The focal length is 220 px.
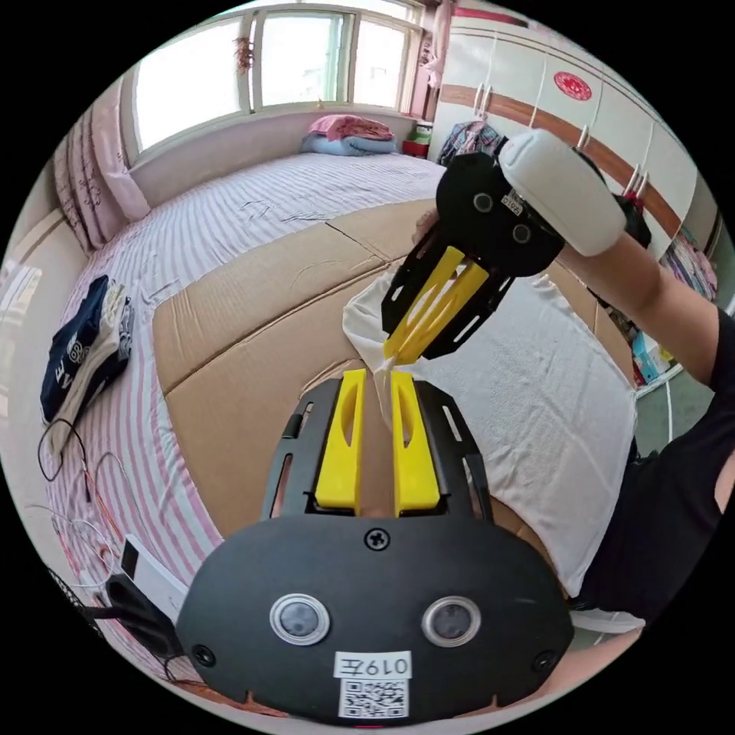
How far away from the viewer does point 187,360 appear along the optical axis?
37.2cm

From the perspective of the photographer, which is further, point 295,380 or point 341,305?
point 341,305

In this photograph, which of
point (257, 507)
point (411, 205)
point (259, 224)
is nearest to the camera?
point (257, 507)

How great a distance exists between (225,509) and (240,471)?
7.4cm

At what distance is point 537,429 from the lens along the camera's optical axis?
35.8 cm

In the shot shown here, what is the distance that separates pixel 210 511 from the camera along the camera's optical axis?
0.255m

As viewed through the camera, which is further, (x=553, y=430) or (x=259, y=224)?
(x=259, y=224)

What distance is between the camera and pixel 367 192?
2.946 ft

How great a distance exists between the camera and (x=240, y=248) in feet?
1.974

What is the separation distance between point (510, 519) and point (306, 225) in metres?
1.044

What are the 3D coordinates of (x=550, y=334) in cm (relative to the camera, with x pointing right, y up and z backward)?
(51.3, 10.5, -48.3)

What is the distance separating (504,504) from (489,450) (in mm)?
104

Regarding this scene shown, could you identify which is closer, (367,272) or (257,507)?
(257,507)

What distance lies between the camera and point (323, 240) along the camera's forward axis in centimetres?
58.5

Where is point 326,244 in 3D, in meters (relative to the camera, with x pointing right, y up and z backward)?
(-0.132, 0.380, -0.574)

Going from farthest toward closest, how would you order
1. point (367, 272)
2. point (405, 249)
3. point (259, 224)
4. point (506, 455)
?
1. point (259, 224)
2. point (405, 249)
3. point (367, 272)
4. point (506, 455)

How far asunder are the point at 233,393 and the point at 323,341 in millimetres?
203

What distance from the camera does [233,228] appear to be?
677 mm

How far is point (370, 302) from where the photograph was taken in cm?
46.2

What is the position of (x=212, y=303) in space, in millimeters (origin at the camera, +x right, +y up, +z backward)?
(-403, 173, -446)

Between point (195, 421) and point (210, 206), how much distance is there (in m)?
1.327

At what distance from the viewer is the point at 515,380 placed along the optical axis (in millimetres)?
407
